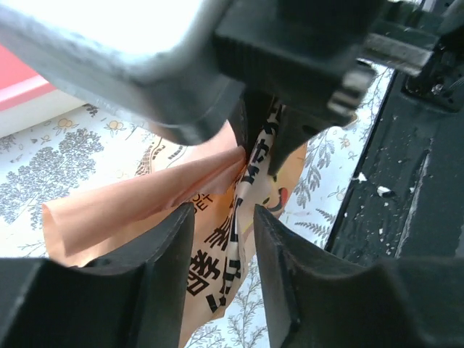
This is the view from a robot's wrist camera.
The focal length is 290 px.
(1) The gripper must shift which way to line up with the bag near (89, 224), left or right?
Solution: left
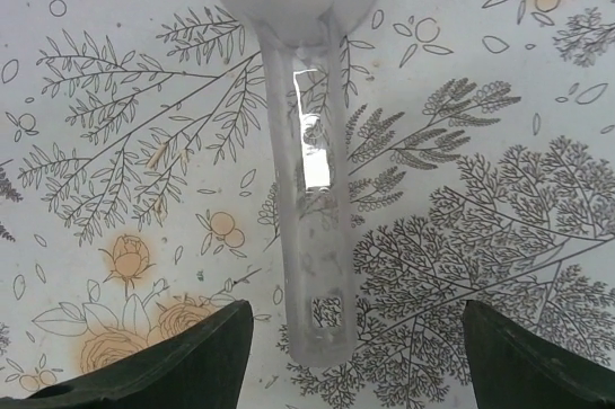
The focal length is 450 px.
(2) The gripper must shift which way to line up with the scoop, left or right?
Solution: left
